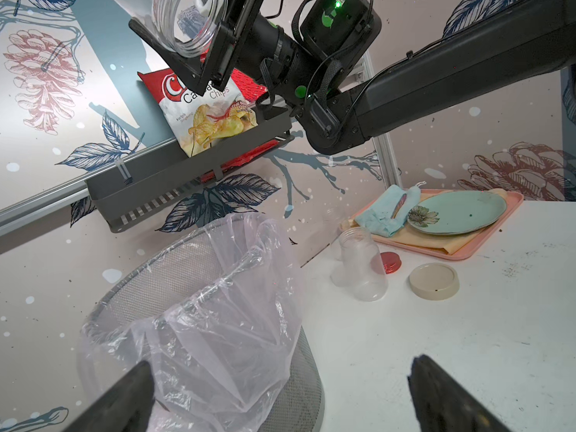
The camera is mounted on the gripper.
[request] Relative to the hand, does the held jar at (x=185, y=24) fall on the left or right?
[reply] left
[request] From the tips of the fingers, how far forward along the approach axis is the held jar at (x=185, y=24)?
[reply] 25.6cm
